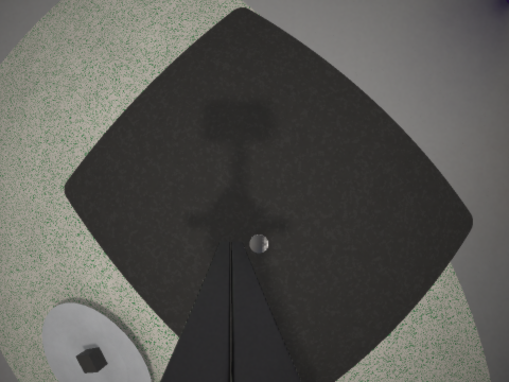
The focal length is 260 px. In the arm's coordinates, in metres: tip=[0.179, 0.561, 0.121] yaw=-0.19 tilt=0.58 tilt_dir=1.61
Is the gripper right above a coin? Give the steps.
Coin: pixel (259, 243)
Spot straight below the gripper: (250, 233)
Offset right in the image ≈ 0.011 m
Offset up in the image ≈ -0.012 m
Image right, in the arm's axes = (cos(yaw), sin(yaw)) = (cos(-0.19), sin(-0.19)) = (0.982, -0.189)
Image up, in the arm's axes = (-sin(yaw), cos(yaw)) = (0.189, 0.982)
Move = offset right · image right + offset up · image up = 0.011 · (0.982, -0.189) + (-0.012) · (0.189, 0.982) = (0.009, -0.014) m
New position = tip + move = (0.179, 0.561) + (0.009, -0.014) = (0.188, 0.547) m
Length of the move = √(0.009² + (-0.014)²) = 0.017 m
Lined up (within 0.02 m)? 0.017 < 0.02, so yes
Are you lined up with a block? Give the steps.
Block: pixel (91, 360)
Spot straight below the gripper: (250, 233)
Offset right in the image ≈ -0.211 m
Offset up in the image ≈ -0.188 m
Image right, in the arm's axes = (cos(yaw), sin(yaw)) = (cos(-0.19), sin(-0.19)) = (0.982, -0.189)
Image up, in the arm's axes = (-sin(yaw), cos(yaw)) = (0.189, 0.982)
Move = offset right · image right + offset up · image up = -0.211 · (0.982, -0.189) + (-0.188) · (0.189, 0.982) = (-0.243, -0.145) m
New position = tip + move = (0.179, 0.561) + (-0.243, -0.145) = (-0.064, 0.416) m
Length of the move = √((-0.243)² + (-0.145)²) = 0.283 m
Lined up (within 0.02 m)? 0.283 ≥ 0.02, so no
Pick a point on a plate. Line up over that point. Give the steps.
Plate: pixel (88, 333)
Spot straight below the gripper: (250, 233)
Offset right in the image ≈ -0.233 m
Offset up in the image ≈ -0.162 m
Image right, in the arm's axes = (cos(yaw), sin(yaw)) = (cos(-0.19), sin(-0.19)) = (0.982, -0.189)
Image up, in the arm's axes = (-sin(yaw), cos(yaw)) = (0.189, 0.982)
Move = offset right · image right + offset up · image up = -0.233 · (0.982, -0.189) + (-0.162) · (0.189, 0.982) = (-0.259, -0.115) m
New position = tip + move = (0.179, 0.561) + (-0.259, -0.115) = (-0.080, 0.446) m
Length of the move = √((-0.259)² + (-0.115)²) = 0.283 m
Lined up already (within 0.02 m)? 0.283 ≥ 0.02, so no
